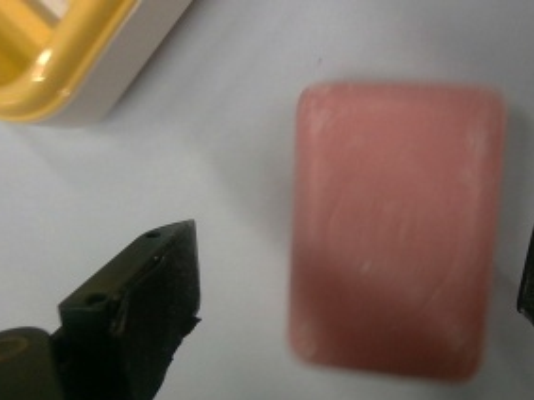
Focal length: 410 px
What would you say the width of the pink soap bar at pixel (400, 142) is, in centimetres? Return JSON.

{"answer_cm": 5.0}

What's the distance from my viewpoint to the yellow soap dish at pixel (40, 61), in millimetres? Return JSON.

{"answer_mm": 103}

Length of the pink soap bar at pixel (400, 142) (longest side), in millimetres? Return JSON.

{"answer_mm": 74}

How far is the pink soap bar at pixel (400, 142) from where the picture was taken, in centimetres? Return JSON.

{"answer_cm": 10.0}

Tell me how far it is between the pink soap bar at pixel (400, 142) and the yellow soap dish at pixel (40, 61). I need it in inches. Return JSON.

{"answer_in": 3.7}

